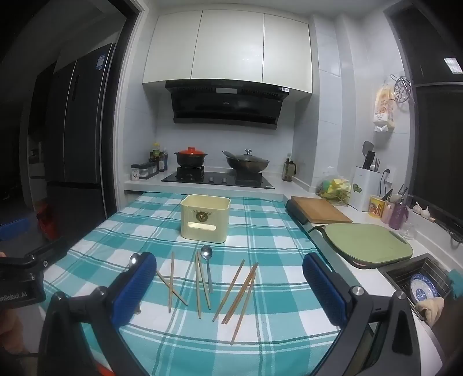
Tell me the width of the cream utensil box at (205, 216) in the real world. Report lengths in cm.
16.0
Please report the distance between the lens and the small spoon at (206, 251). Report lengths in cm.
50.8
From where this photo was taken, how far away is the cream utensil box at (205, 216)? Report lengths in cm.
56.0
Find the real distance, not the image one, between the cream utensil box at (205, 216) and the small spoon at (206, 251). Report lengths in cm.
11.3
